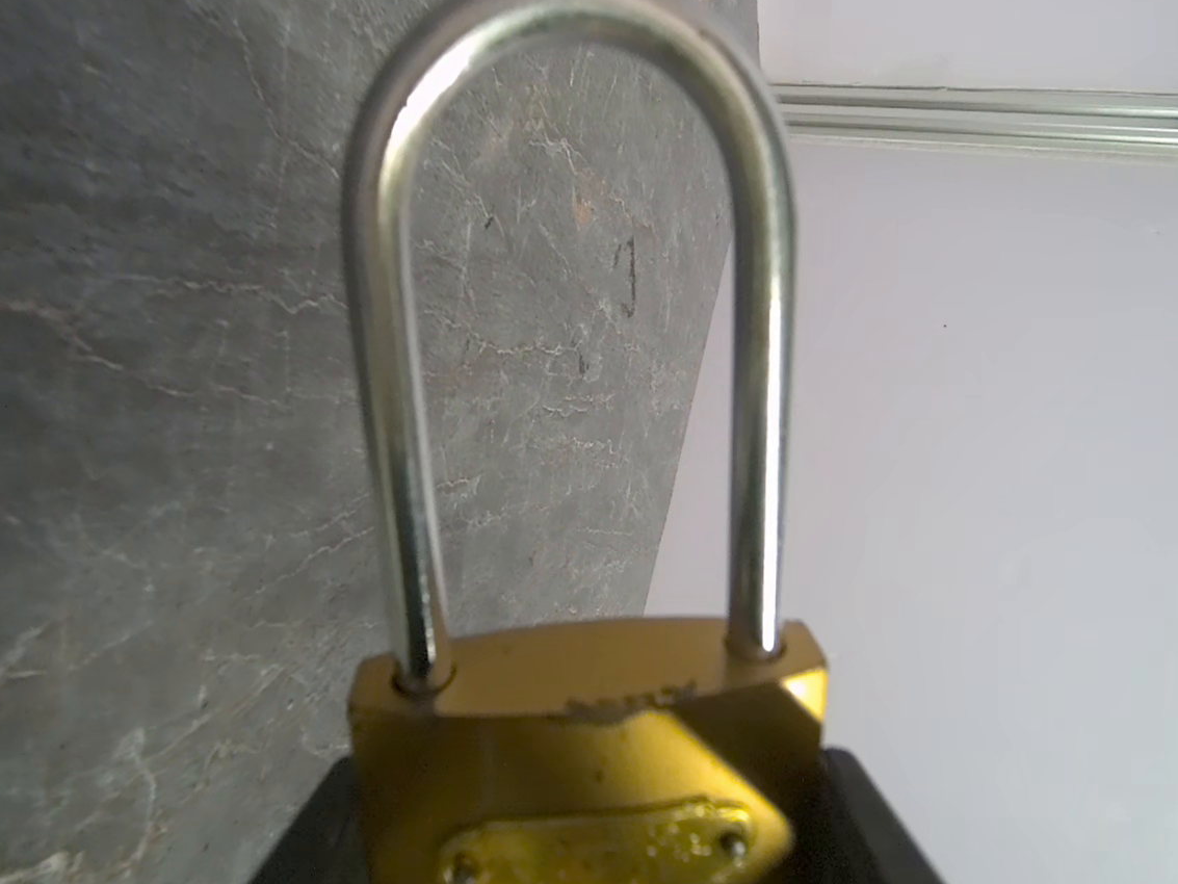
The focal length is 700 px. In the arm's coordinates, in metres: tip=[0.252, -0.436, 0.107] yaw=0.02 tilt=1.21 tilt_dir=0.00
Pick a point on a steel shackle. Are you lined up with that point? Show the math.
Steel shackle: pixel (762, 307)
Spot straight below the gripper: (95, 630)
Offset right in the image ≈ 0.013 m
Offset up in the image ≈ 0.064 m
Image right, in the arm's axes = (cos(yaw), sin(yaw)) = (cos(0.02), sin(0.02)) = (1.000, 0.020)
Image up, in the arm's axes = (-sin(yaw), cos(yaw)) = (-0.020, 1.000)
Move = offset right · image right + offset up · image up = 0.013 · (1.000, 0.020) + 0.064 · (-0.020, 1.000) = (0.012, 0.064) m
Target = tip + move = (0.252, -0.436) + (0.012, 0.064) = (0.264, -0.372) m
Length of the move = √(0.012² + 0.064²) = 0.065 m
Lined up (within 0.02 m)? 0.065 ≥ 0.02, so no
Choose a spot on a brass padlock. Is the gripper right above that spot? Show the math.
Brass padlock: pixel (583, 824)
Spot straight below the gripper: (95, 630)
Offset right in the image ≈ -0.013 m (as if seen from straight overhead; perspective puts the point's pixel right of the landing spot)
Offset up in the image ≈ 0.018 m (as if seen from straight overhead; perspective puts the point's pixel below the landing spot)
Image right, in the arm's axes = (cos(yaw), sin(yaw)) = (cos(0.02), sin(0.02)) = (1.000, 0.020)
Image up, in the arm's axes = (-sin(yaw), cos(yaw)) = (-0.020, 1.000)
Move = offset right · image right + offset up · image up = -0.013 · (1.000, 0.020) + 0.018 · (-0.020, 1.000) = (-0.013, 0.018) m
Target = tip + move = (0.252, -0.436) + (-0.013, 0.018) = (0.239, -0.418) m
Length of the move = √((-0.013)² + 0.018²) = 0.022 m
Lined up (within 0.02 m)? 0.022 ≥ 0.02, so no
